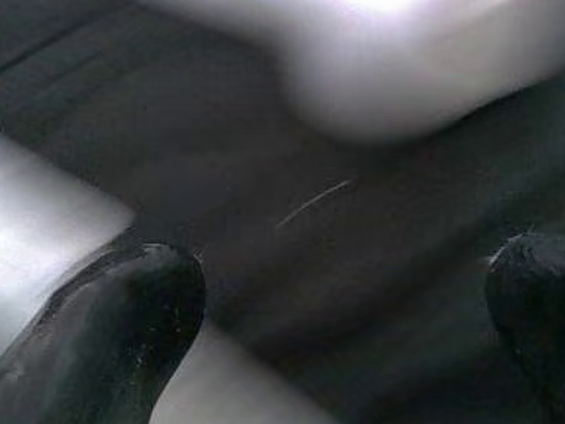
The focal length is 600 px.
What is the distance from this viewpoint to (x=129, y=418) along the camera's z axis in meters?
0.072

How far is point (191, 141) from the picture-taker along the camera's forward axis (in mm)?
174

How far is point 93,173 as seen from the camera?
0.175 m

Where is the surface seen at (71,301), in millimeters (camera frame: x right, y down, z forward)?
(-26, 11, 72)

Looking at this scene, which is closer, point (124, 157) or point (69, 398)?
point (69, 398)

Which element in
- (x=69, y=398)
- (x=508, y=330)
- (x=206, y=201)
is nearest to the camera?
(x=69, y=398)

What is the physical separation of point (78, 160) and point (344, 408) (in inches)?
4.19

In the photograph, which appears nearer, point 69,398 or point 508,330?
point 69,398

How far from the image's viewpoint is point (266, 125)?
16.9 centimetres

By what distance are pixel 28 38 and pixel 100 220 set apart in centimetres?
9.2

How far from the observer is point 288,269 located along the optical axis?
14.8cm

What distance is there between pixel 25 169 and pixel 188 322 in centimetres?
11.0

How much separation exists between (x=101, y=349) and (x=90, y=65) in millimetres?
155

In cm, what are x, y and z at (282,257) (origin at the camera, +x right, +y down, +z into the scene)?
(0.0, 1.1, 15.0)

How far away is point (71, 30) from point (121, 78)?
36mm

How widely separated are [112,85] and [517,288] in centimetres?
14.7

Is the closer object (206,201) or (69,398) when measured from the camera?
(69,398)

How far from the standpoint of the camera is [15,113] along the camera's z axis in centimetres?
19.7

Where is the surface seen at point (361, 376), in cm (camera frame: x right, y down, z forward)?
(1.8, 3.7, 13.3)

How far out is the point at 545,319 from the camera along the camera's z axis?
0.080m

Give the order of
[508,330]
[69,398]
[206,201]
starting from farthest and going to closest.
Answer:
[206,201]
[508,330]
[69,398]

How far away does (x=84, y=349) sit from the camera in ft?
0.212

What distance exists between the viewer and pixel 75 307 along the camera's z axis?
7.0cm
